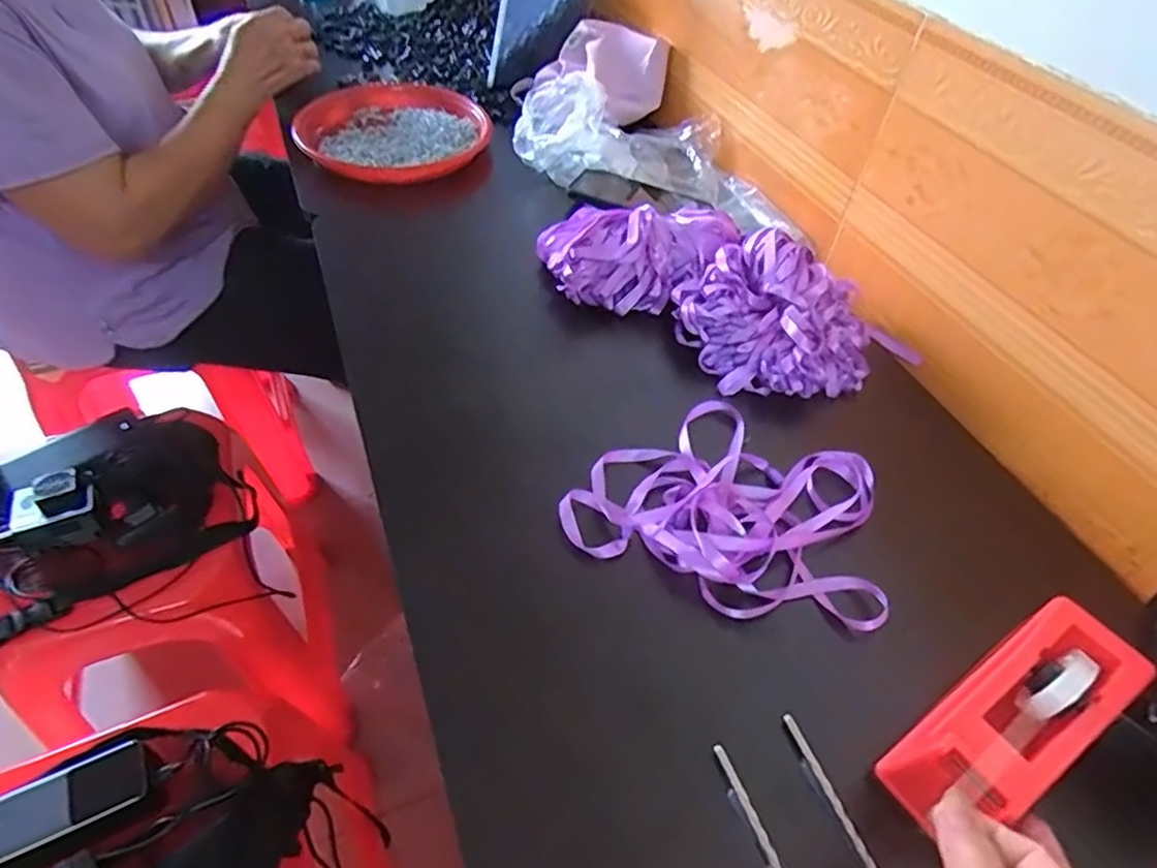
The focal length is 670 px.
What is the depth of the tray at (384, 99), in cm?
88.0
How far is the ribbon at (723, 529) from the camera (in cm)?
51.7
